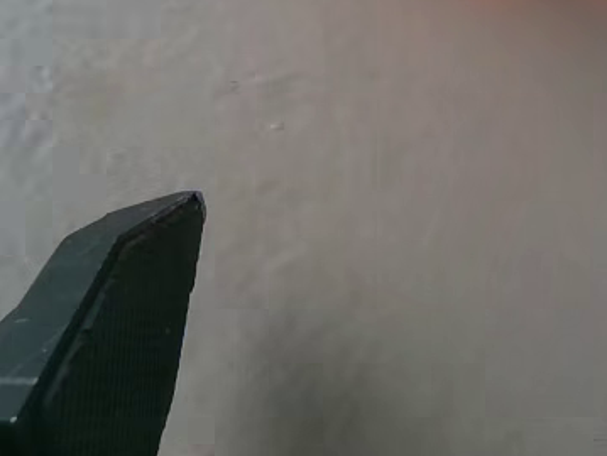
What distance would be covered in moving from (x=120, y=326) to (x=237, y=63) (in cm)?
8.9

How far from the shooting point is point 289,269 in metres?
0.13

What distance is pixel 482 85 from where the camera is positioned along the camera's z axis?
0.15 metres

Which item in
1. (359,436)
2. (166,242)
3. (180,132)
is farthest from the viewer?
(180,132)

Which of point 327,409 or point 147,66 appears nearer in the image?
point 327,409

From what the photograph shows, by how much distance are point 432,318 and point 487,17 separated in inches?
3.17

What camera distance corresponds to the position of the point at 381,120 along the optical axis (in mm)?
144

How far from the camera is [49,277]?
0.243 feet

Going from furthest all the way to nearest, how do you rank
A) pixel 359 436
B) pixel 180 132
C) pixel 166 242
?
pixel 180 132, pixel 359 436, pixel 166 242

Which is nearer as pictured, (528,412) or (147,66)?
(528,412)

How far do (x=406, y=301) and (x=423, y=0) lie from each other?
0.08 m

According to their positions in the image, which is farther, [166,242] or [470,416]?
[470,416]

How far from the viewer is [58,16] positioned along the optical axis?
0.496 ft

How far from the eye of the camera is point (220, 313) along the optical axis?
12.2cm

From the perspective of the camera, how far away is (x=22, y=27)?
0.15 meters

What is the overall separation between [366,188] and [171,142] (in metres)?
0.04

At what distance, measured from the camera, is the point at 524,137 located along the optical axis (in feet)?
0.47

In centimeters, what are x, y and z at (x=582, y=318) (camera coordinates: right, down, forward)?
(5.2, 1.7, 12.3)

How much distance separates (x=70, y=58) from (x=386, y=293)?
0.274ft

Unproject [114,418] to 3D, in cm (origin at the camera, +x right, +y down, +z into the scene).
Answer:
(-1.9, 1.9, 7.2)

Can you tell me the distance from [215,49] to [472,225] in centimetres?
6.8

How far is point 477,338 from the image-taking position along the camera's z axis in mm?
121

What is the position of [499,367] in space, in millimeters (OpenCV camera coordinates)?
(34, 25, 119)
